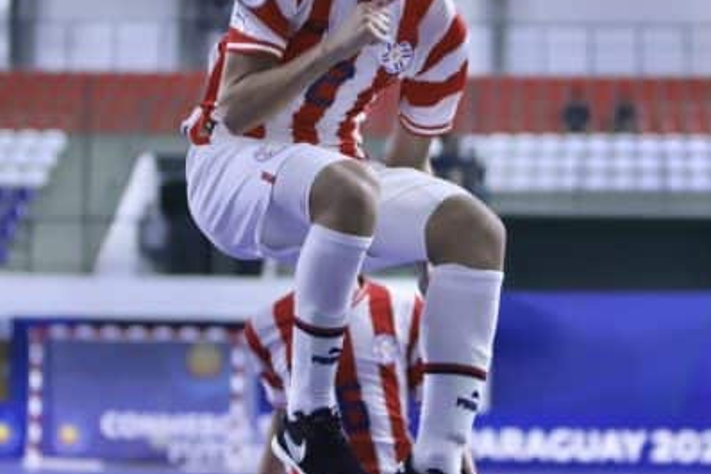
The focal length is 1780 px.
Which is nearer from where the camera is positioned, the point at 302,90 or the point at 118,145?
the point at 302,90

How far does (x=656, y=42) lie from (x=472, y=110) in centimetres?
510

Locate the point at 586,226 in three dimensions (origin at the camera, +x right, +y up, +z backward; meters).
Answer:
(4.16, 0.19, -32.03)

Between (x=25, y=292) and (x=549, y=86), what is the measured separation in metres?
11.3

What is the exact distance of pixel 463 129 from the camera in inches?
1191

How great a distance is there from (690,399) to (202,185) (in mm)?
22028

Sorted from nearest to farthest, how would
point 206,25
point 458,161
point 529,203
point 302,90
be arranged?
point 302,90
point 458,161
point 529,203
point 206,25

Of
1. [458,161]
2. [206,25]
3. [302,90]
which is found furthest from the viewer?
[206,25]

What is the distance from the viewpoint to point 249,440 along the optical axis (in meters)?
25.5

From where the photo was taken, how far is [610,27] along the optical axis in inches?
1365

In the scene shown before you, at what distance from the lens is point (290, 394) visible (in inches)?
186

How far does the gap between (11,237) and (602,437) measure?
9480 mm

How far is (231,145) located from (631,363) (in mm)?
21706

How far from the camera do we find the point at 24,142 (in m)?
30.3

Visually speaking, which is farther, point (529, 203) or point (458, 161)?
point (529, 203)

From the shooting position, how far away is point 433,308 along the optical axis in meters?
4.65

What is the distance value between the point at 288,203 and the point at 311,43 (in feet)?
1.49

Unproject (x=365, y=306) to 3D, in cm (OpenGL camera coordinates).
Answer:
(3, -24, -618)

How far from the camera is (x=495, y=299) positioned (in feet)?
15.2

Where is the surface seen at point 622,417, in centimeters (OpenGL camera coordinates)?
(378, -255, -2520)

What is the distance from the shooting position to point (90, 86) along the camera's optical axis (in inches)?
1293

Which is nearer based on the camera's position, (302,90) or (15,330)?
(302,90)

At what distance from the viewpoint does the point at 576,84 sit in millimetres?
32245
